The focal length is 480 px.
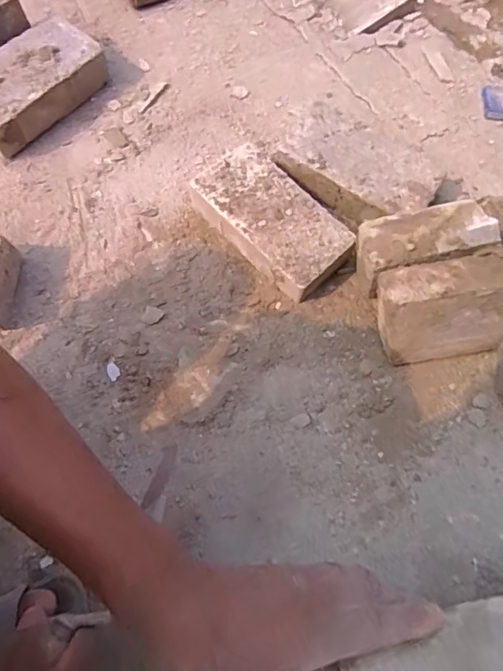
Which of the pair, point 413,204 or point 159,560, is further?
point 413,204

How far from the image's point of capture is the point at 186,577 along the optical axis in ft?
0.842

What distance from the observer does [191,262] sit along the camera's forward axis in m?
0.645

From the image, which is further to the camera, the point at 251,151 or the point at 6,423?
the point at 251,151

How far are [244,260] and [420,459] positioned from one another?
0.319m

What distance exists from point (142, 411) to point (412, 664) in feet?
1.248

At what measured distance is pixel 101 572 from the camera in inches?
10.10

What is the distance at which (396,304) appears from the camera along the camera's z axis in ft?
1.699

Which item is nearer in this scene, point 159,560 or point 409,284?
point 159,560

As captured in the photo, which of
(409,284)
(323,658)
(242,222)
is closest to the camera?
(323,658)

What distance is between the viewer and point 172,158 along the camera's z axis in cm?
68.9

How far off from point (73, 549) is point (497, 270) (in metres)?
0.473

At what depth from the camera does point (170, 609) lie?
0.821 feet

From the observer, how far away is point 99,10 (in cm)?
76.3

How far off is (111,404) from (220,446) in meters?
0.140

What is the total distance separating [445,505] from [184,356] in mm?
327

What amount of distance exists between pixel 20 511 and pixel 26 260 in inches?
17.92

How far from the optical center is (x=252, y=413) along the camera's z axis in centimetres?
57.7

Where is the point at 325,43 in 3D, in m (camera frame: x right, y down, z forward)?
(0.124, -0.486, 0.759)

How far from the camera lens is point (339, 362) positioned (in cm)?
59.8

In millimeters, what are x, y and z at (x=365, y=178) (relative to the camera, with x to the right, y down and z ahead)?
(150, -207, 619)

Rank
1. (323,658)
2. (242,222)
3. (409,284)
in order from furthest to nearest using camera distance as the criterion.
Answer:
(242,222) > (409,284) > (323,658)

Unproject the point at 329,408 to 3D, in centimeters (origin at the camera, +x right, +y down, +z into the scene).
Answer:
(9.0, 8.3, 57.5)
